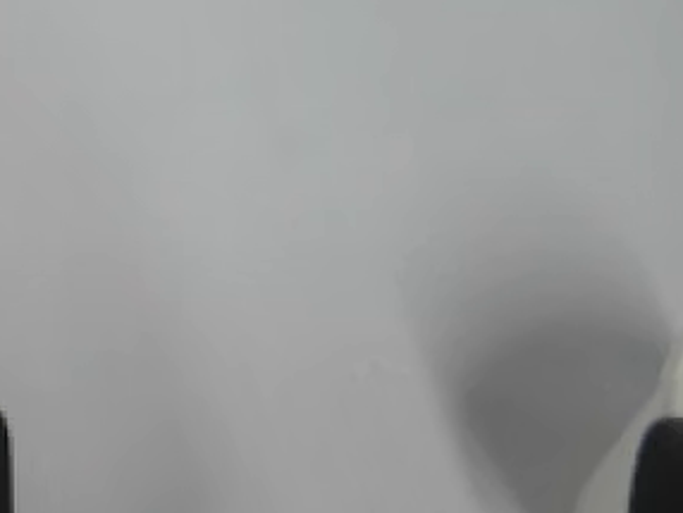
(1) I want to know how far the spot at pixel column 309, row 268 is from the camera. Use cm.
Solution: That's 31.8 cm.
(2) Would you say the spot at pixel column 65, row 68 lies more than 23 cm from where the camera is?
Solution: yes
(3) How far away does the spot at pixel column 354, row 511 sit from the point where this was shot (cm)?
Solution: Roughly 29.1 cm from the viewpoint.
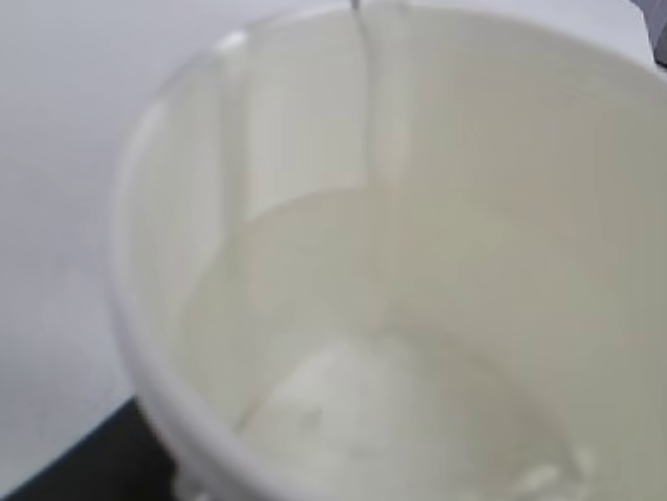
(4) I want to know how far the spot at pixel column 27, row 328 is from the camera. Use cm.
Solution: That's 28.1 cm.
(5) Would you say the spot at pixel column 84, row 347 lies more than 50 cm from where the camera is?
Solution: no
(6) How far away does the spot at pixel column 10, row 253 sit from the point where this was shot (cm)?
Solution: Roughly 30.5 cm from the viewpoint.
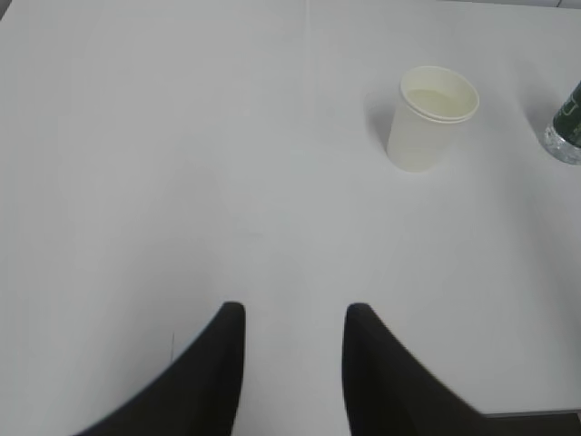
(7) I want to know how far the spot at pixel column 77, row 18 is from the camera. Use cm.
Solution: That's 56.5 cm.
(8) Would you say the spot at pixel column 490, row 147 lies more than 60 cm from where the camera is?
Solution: no
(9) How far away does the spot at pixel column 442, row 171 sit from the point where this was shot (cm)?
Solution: Roughly 46.5 cm from the viewpoint.
